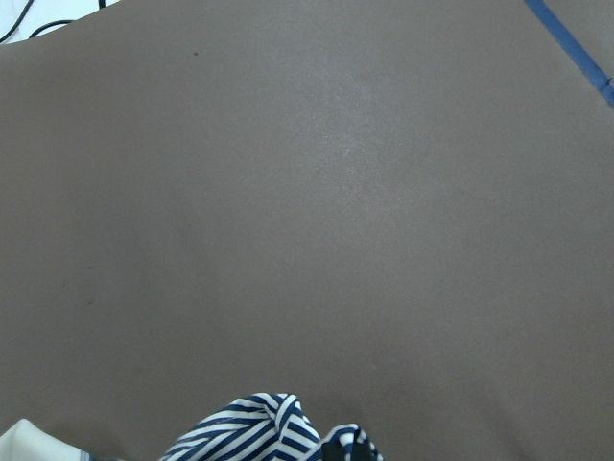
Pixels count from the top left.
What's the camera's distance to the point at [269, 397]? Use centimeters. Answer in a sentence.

In camera coordinates, the point at [269, 397] has a depth of 21.3 cm.

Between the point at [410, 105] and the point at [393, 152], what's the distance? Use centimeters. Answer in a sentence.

From the point at [410, 105] to the point at [393, 152] it is 3.4 cm.

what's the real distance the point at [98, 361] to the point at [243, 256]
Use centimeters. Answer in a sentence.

The direct distance between the point at [98, 361] and the point at [243, 256] works out to 9.7 cm.

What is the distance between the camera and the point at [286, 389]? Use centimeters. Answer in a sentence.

Along the camera's viewing axis, the point at [286, 389] is 22.7 cm out.

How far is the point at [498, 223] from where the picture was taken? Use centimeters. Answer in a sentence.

Relative to the camera, the point at [498, 223] sits at a depth of 24.2 cm.

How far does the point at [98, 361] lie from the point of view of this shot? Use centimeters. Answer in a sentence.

The estimated depth of the point at [98, 361] from the camera is 24.3 cm.

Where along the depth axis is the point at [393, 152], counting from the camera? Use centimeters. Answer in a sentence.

The camera sees the point at [393, 152] at a depth of 26.5 cm.

